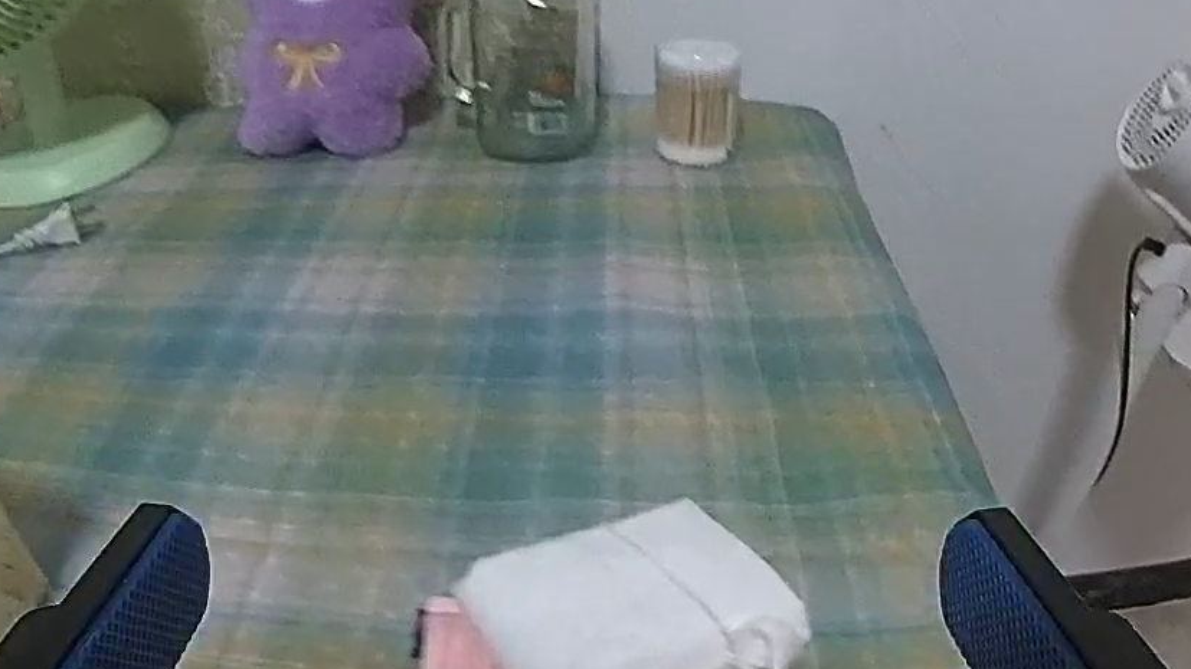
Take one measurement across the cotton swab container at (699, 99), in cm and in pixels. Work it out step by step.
Real span ≈ 8.1 cm
Edges: (697, 41), (697, 167)
Apparent span = 167 − 41 = 126 px
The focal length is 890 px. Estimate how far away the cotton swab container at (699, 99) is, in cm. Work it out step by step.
Depth = focal length × real span ÷ apparent span = 890 × 8.1 ÷ 126 = 57.2 cm
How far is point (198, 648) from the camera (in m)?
0.257
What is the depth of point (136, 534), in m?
0.097
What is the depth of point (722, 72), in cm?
54.0
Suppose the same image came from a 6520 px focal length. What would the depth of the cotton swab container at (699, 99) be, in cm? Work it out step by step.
Depth = focal length × real span ÷ apparent span = 6520 × 8.1 ÷ 126 = 419.1 cm
